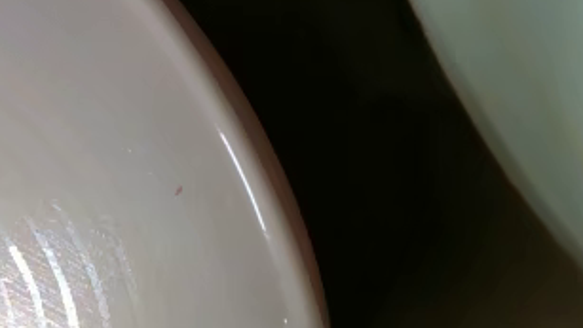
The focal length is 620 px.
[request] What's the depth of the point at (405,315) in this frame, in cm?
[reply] 9.0 cm
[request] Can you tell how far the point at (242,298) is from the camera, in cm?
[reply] 9.6 cm
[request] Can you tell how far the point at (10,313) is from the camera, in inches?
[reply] 4.6 in
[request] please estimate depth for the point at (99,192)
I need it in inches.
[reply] 3.9 in
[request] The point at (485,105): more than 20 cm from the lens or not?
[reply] no
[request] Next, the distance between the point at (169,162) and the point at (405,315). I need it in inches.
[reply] 1.6 in
